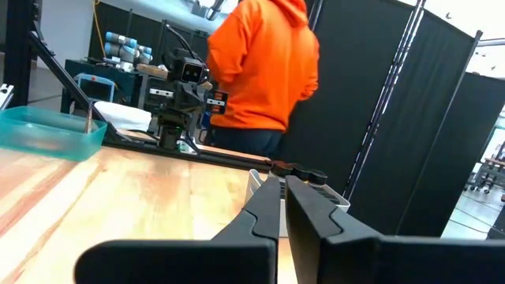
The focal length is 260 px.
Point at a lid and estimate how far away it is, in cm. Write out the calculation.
Position in the image: (281, 169)
Edge pixels: (272, 165), (291, 173)
Size in pixels = sqrt((291 - 272)^2 + (173 - 165)^2) = 21 px
Real size ≈ 4.4 cm
Distance from the camera = focal length * real size / size in pixels = 260 * 4.4 / 21 = 54.5 cm
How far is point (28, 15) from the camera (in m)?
0.555
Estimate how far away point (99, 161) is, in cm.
58.1
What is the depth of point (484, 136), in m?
2.263
